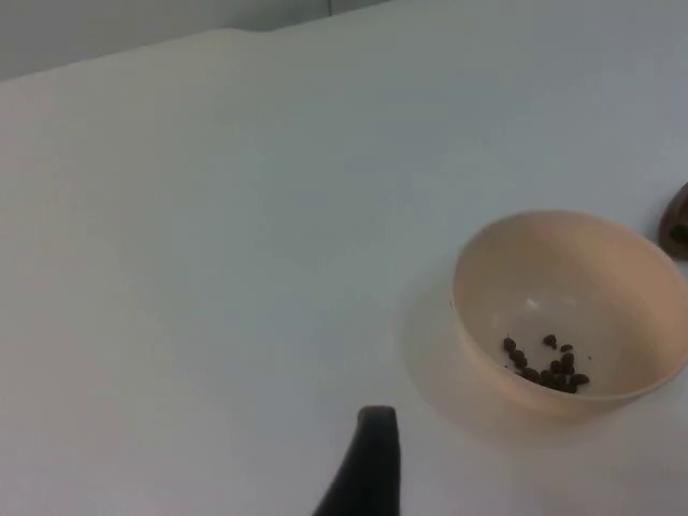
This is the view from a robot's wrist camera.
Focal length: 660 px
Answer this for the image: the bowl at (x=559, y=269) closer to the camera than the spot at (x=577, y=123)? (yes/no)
Yes.
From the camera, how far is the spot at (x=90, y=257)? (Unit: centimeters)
About 51.8 cm.
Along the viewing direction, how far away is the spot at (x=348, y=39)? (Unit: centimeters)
About 71.9 cm.
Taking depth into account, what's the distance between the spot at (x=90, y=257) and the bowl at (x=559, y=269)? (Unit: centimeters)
About 35.4 cm.
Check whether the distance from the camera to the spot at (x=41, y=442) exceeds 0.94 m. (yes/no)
No.
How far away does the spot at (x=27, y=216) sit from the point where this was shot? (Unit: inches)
About 21.5 in.
